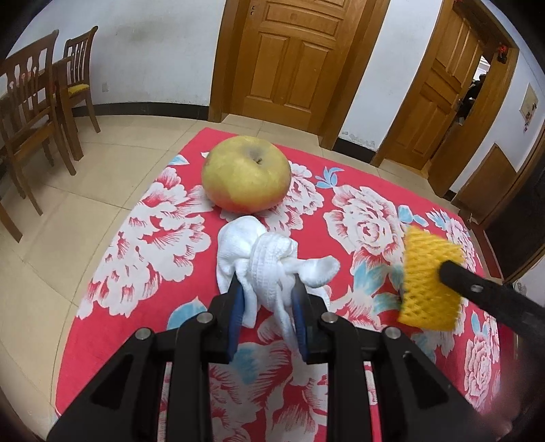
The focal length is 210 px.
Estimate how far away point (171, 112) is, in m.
1.379
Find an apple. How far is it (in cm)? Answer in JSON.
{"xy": [246, 173], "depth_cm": 15.1}
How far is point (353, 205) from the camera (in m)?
0.241
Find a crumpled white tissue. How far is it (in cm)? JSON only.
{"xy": [269, 258], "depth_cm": 10.5}
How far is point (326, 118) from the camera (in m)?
1.436
